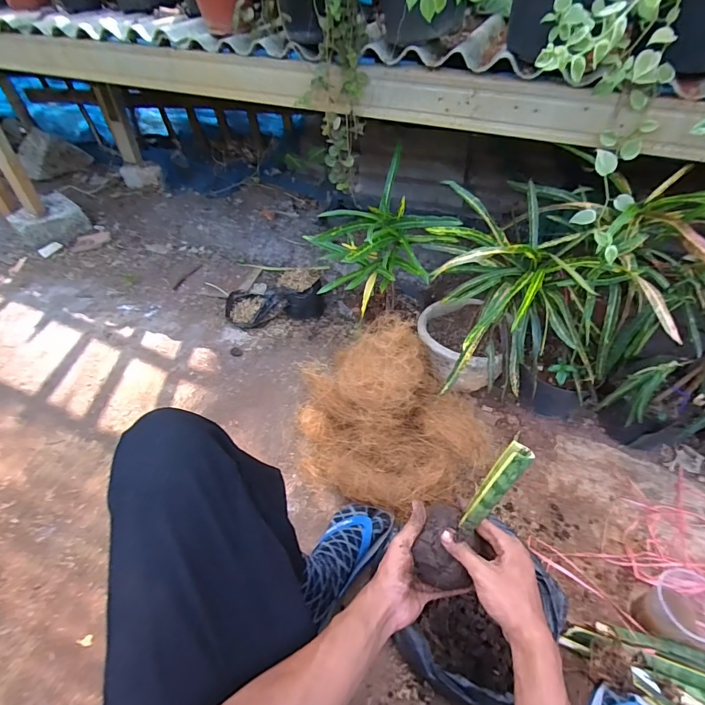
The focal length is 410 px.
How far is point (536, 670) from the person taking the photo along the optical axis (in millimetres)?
360

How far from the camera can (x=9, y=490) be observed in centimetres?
82.8

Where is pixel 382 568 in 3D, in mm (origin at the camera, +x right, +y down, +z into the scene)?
(34, 247, 468)

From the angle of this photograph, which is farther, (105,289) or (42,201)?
(42,201)

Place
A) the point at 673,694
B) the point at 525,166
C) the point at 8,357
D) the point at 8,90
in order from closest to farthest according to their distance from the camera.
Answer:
the point at 673,694 < the point at 8,357 < the point at 525,166 < the point at 8,90

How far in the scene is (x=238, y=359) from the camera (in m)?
1.063

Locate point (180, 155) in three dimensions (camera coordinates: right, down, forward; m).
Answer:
(-0.727, -0.833, 1.730)

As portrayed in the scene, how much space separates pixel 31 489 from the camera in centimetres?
82.7

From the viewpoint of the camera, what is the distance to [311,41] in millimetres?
702

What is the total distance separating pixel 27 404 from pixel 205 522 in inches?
35.39

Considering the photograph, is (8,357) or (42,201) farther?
(42,201)

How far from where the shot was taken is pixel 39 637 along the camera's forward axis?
67.1 cm

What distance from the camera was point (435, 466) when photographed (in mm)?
770

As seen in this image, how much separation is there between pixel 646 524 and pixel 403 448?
47.4cm

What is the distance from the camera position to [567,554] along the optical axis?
2.421 feet

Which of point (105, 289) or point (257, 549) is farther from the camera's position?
point (105, 289)

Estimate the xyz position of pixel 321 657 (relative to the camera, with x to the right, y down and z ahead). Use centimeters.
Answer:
(-2.9, 28.5, 38.3)

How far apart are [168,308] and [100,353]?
0.219 m

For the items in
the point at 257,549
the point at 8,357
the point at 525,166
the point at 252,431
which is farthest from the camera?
the point at 525,166

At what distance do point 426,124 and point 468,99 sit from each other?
0.089 metres

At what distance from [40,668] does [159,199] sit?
1498mm

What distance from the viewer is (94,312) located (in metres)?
1.206

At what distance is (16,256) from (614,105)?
5.743 feet
